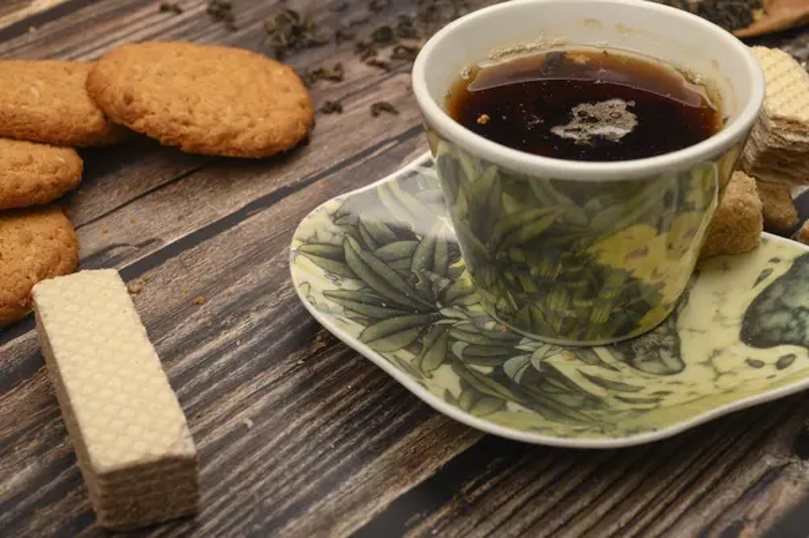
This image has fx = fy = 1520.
Work out which of the black tea in cup and the round oatmeal cookie near (204, 99) is closer to the camera. Use a full sentence.
For the black tea in cup versus the round oatmeal cookie near (204, 99), closer to the camera is the black tea in cup.

Could you estimate how far the wafer biscuit near (115, 402) is from the camera? Use a full sentence.
The image puts the wafer biscuit near (115, 402) at a depth of 32.2 cm.

Guess how far the surface at (256, 357) is from the lens. Use a full sentence.
The surface at (256, 357) appears at a camera distance of 36.8 cm.

